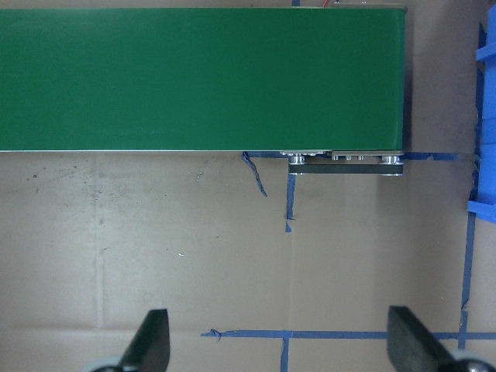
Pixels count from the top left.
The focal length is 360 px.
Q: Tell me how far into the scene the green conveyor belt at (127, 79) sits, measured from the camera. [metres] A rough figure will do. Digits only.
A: 0.39
